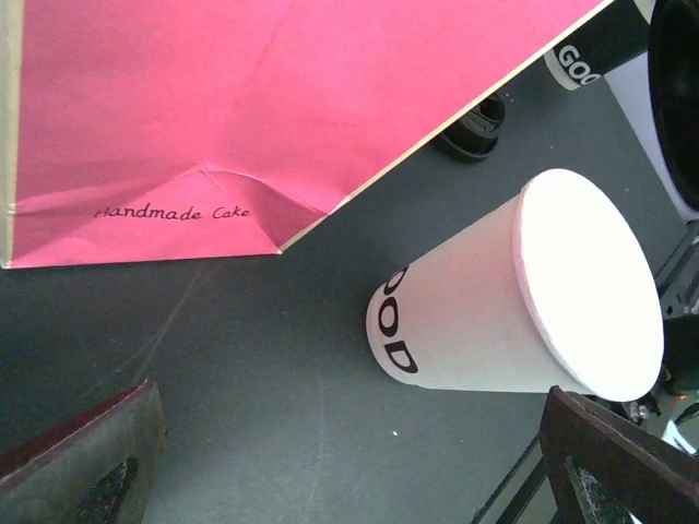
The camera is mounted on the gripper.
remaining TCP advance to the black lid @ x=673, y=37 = 12.3 centimetres.
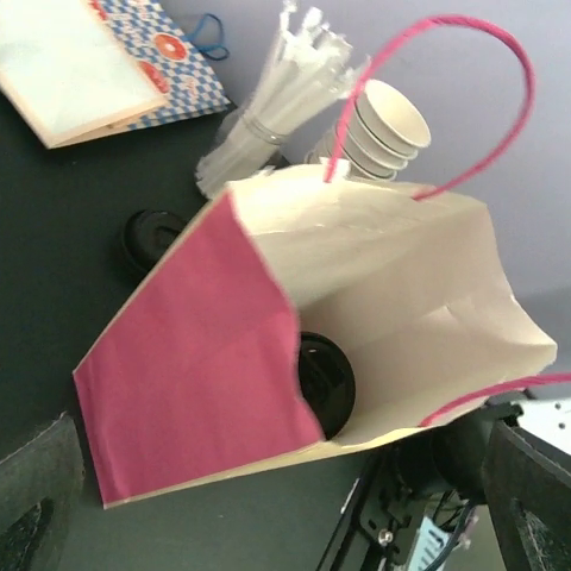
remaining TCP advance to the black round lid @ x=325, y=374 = 23.5 centimetres.
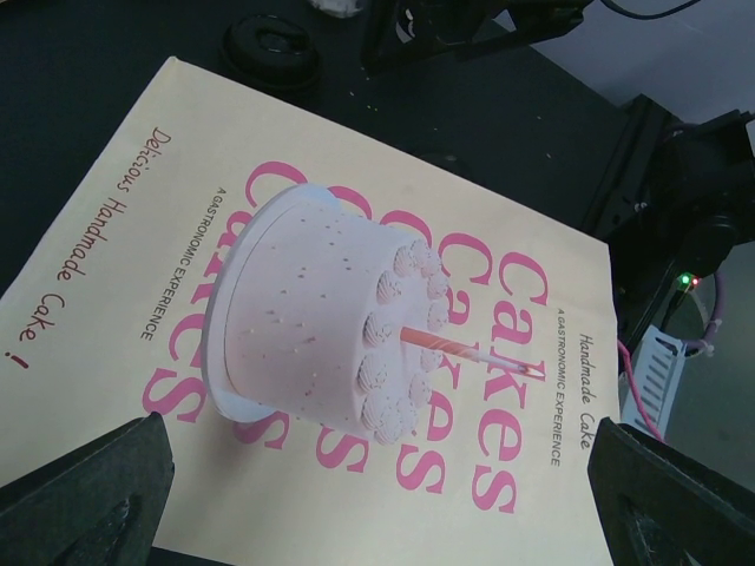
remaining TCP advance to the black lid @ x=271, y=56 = 35.3 centimetres.
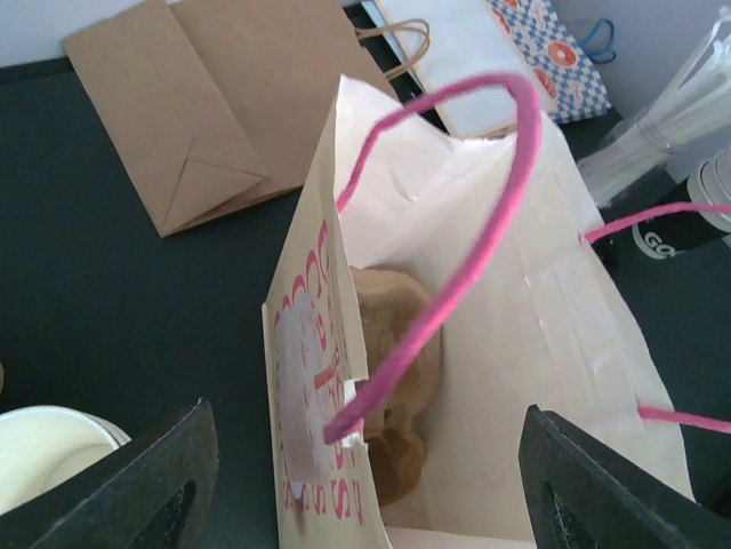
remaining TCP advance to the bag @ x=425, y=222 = 19.5 centimetres.
